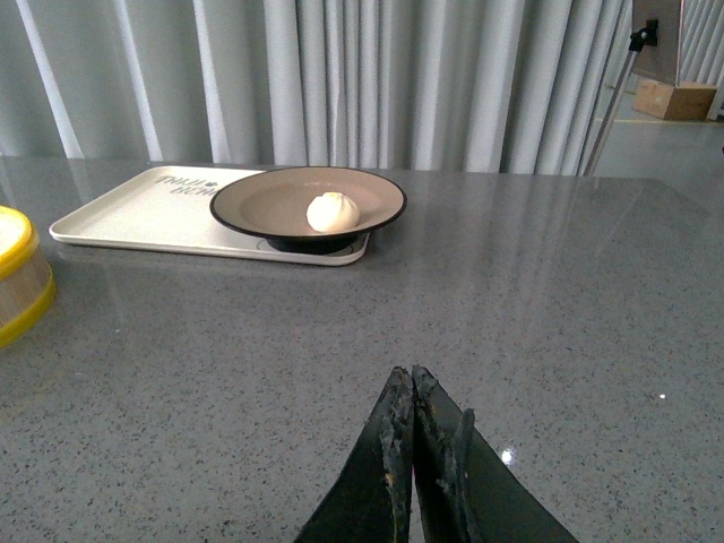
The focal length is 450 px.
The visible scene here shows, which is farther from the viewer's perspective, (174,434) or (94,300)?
(94,300)

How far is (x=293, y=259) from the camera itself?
0.48 metres

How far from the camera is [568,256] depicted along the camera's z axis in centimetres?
52.2

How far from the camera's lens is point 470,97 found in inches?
29.59

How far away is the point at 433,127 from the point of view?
2.480 ft

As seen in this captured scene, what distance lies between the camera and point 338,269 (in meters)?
0.48

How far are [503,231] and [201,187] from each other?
45.4 cm

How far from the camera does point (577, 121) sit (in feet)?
2.44

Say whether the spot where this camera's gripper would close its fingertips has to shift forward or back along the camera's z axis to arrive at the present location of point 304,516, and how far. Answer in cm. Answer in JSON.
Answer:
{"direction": "forward", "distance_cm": 14.5}

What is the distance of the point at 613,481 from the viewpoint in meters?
0.27

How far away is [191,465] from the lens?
27.2cm

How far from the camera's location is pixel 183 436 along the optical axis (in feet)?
0.95

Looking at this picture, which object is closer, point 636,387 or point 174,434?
point 174,434

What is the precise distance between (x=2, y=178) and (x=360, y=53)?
61.5 cm

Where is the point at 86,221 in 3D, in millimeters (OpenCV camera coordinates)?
(-353, -72, 571)

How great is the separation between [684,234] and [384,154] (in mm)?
464

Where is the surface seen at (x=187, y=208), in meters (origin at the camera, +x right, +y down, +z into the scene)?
(-0.241, -0.094, 0.617)

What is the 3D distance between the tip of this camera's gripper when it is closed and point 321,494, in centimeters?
18.9

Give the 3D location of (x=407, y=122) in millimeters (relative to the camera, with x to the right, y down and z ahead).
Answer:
(78, -269, 782)

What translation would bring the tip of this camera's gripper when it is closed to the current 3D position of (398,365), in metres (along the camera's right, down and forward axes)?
(0.020, 0.047, 0.252)

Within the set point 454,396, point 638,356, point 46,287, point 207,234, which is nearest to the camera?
point 454,396

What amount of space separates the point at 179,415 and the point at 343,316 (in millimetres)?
160

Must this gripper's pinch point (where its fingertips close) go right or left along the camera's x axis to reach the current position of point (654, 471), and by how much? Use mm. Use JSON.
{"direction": "right", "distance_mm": 172}

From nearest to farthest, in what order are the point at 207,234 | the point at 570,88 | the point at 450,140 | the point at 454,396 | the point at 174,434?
the point at 174,434 < the point at 454,396 < the point at 207,234 < the point at 570,88 < the point at 450,140

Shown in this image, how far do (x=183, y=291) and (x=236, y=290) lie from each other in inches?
2.04

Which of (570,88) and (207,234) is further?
(570,88)

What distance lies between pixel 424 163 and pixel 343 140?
0.490 ft
